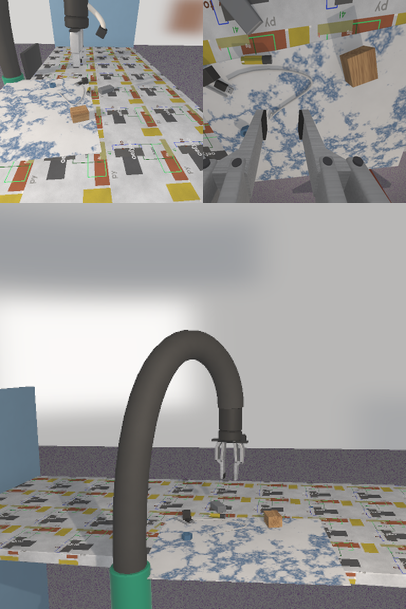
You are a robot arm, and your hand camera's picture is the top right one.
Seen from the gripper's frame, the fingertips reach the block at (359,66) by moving 11.7 centimetres to the right, 2.8 centimetres up and 9.6 centimetres forward.
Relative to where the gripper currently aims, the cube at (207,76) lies 12.4 centimetres to the left and 0.9 centimetres up.
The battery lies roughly 13.0 centimetres from the fingertips.
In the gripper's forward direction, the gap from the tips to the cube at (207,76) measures 11.1 centimetres.
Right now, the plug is 16.9 centimetres from the gripper tips.
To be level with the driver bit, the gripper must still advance 13.2 centimetres.
